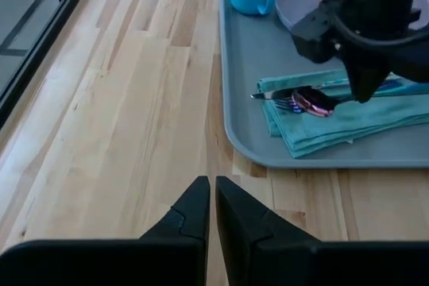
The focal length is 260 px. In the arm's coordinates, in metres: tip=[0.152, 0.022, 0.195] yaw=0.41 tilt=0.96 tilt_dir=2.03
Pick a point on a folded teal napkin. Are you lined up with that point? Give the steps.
Folded teal napkin: pixel (349, 119)
Where the gripper would land, going straight down: (215, 270)
Error right in the image ≈ 0.195 m
Error up in the image ≈ 0.183 m
Image right, in the arm's axes = (cos(yaw), sin(yaw)) = (cos(0.41), sin(0.41)) = (0.917, 0.399)
Image up, in the arm's axes = (-sin(yaw), cos(yaw)) = (-0.399, 0.917)
Move = error right × image right + error up × image up = 0.195 × (0.917, 0.399) + 0.183 × (-0.399, 0.917) = (0.106, 0.246) m
New position = tip + move = (0.152, 0.022) + (0.106, 0.246) = (0.258, 0.268) m
Distance to move = √(0.106² + 0.246²) = 0.268 m
Lined up (within 0.02 m)? 0.268 ≥ 0.02, so no
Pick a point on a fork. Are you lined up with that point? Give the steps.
Fork: pixel (287, 105)
Where the gripper would land, going straight down: (215, 270)
Error right in the image ≈ 0.114 m
Error up in the image ≈ 0.210 m
Image right, in the arm's axes = (cos(yaw), sin(yaw)) = (cos(0.41), sin(0.41)) = (0.917, 0.399)
Image up, in the arm's axes = (-sin(yaw), cos(yaw)) = (-0.399, 0.917)
Move = error right × image right + error up × image up = 0.114 × (0.917, 0.399) + 0.210 × (-0.399, 0.917) = (0.021, 0.238) m
New position = tip + move = (0.152, 0.022) + (0.021, 0.238) = (0.173, 0.260) m
Distance to move = √(0.021² + 0.238²) = 0.239 m
Lined up (within 0.02 m)? 0.239 ≥ 0.02, so no
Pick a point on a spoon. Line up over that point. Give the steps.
Spoon: pixel (313, 101)
Where the gripper would land, going straight down: (215, 270)
Error right in the image ≈ 0.149 m
Error up in the image ≈ 0.211 m
Image right, in the arm's axes = (cos(yaw), sin(yaw)) = (cos(0.41), sin(0.41)) = (0.917, 0.399)
Image up, in the arm's axes = (-sin(yaw), cos(yaw)) = (-0.399, 0.917)
Move = error right × image right + error up × image up = 0.149 × (0.917, 0.399) + 0.211 × (-0.399, 0.917) = (0.052, 0.253) m
New position = tip + move = (0.152, 0.022) + (0.052, 0.253) = (0.204, 0.275) m
Distance to move = √(0.052² + 0.253²) = 0.258 m
Lined up to begin with (within 0.02 m)? 0.258 ≥ 0.02, so no
